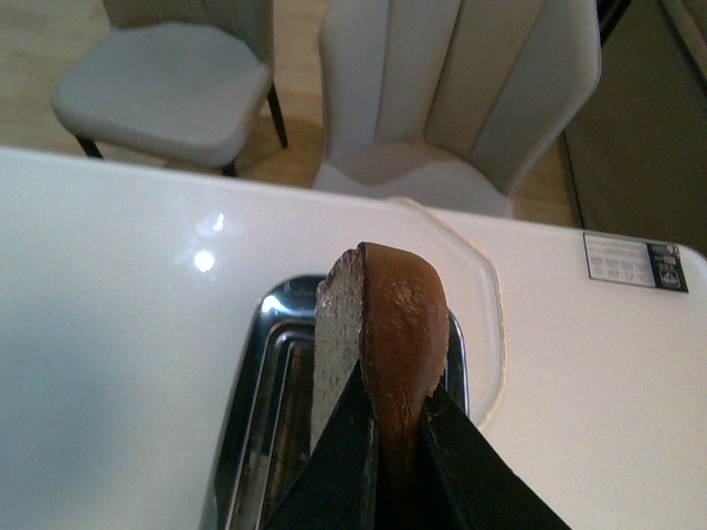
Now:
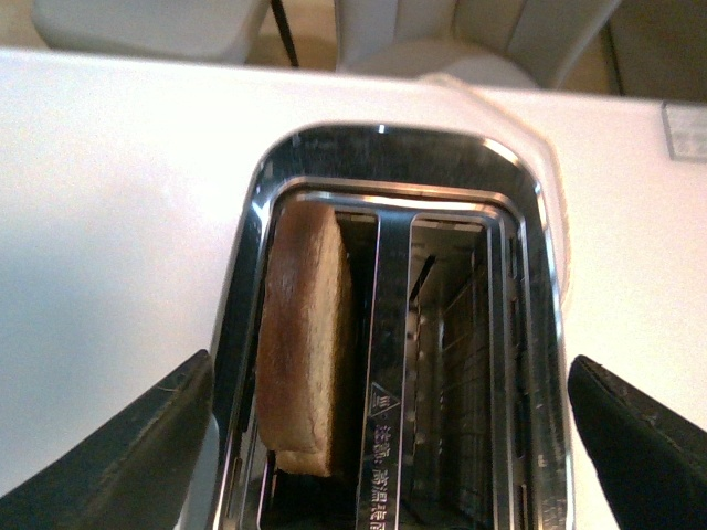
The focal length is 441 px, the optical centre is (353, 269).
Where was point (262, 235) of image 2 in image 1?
[260, 362]
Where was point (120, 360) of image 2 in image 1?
[120, 435]
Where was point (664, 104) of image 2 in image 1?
[584, 232]
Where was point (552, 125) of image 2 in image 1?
[495, 245]
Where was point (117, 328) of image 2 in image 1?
[119, 406]
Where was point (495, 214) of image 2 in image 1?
hidden
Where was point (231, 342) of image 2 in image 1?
[232, 444]
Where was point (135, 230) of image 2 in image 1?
[141, 319]
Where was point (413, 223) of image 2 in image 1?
hidden
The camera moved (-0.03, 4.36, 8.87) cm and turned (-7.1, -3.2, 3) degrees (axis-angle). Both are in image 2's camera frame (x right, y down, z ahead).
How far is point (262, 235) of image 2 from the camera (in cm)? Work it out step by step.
In image 1: (260, 362)
Lens distortion: small
Corrected for the turn = (260, 362) rotated by (7.1, 3.2, -3) degrees = (290, 309)
Shift in y = 309 − 235 = 74 px
Pixels from centre = 309 − 269 = 40 px
Depth = (focal length × move down − pixels from centre × move ahead) / shift = (441 × 4.36 − 40 × 8.87) / 74 = (1922.76 − 354.8) / 74 = 1567.96 / 74 = 21.2 cm
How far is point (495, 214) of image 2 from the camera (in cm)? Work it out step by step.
In image 1: hidden, so can't triangulate
Depth ≈ 21.6 cm
